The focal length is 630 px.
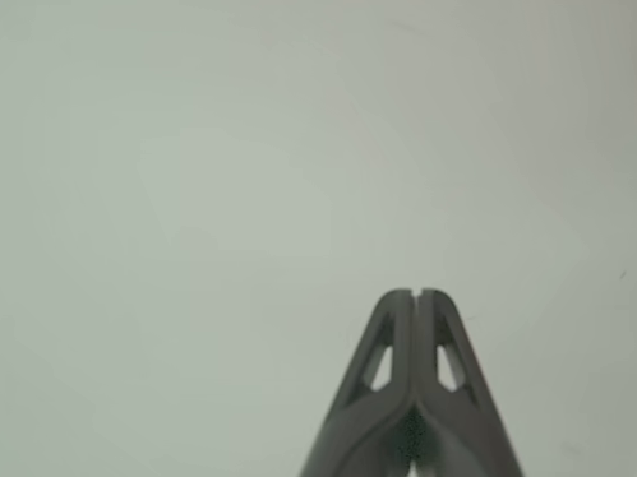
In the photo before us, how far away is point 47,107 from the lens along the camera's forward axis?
0.654 metres

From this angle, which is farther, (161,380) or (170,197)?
(161,380)

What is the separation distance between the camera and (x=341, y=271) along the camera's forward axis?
0.711 metres

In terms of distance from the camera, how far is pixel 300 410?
0.808m

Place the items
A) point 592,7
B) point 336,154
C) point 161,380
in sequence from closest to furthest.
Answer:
point 592,7
point 336,154
point 161,380

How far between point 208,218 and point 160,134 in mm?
98

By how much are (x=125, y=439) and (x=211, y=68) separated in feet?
1.639

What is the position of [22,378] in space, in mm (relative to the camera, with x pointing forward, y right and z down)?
(808, -353, 170)

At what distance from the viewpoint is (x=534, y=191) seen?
0.648 m

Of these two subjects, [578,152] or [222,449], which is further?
[222,449]

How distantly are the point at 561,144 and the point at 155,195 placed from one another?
42.5 cm

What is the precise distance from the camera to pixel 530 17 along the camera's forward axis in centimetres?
57.1

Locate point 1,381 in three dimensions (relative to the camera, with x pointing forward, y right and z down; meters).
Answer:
(0.813, -0.378, 0.175)

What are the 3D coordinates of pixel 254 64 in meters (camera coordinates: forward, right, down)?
(0.619, -0.059, -0.165)

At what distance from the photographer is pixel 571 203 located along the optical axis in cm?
64.9

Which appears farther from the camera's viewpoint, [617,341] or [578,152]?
[617,341]

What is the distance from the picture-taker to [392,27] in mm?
590

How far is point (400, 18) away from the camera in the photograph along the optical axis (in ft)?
1.918

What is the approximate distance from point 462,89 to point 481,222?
0.482 feet

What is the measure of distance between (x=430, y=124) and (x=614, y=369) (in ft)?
1.312

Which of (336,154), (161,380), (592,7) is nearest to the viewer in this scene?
(592,7)

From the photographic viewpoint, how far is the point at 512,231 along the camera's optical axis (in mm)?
671

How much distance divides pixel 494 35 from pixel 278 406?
51.3 centimetres
